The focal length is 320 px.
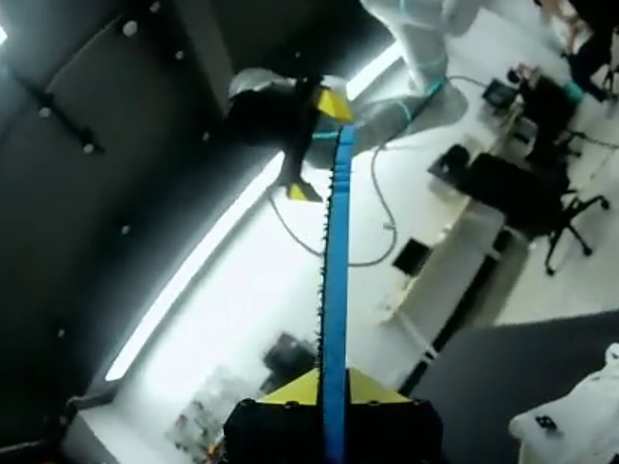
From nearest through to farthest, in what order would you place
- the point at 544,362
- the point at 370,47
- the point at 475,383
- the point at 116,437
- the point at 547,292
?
the point at 544,362 → the point at 475,383 → the point at 547,292 → the point at 116,437 → the point at 370,47

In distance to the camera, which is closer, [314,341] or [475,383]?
[475,383]

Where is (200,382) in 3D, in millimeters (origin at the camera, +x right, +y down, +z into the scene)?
(-1186, 1564, 2962)

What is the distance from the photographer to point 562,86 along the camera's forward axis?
9.890ft

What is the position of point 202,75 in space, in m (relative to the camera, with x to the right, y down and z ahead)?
(-0.901, -1.290, 2.292)

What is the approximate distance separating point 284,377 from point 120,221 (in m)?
2.203

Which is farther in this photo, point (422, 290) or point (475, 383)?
point (422, 290)

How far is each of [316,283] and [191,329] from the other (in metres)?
1.452

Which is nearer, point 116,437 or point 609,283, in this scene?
point 609,283

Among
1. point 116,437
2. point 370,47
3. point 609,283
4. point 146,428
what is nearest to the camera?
point 609,283

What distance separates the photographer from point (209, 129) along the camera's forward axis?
10.553 feet

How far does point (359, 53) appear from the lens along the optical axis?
3.697 meters

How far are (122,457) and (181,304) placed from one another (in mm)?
1918

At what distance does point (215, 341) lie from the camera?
3.072m

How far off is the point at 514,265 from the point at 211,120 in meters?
3.362

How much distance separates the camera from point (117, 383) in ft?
10.067

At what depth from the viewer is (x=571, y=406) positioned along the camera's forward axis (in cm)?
12.9

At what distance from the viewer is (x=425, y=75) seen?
19.87 inches

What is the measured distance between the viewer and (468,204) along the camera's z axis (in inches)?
100.83

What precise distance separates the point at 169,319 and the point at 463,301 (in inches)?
126.97

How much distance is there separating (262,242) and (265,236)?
0.072m

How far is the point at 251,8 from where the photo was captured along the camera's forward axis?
2498mm

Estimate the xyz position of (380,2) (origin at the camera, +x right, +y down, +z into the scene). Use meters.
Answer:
(0.104, -0.371, 0.402)
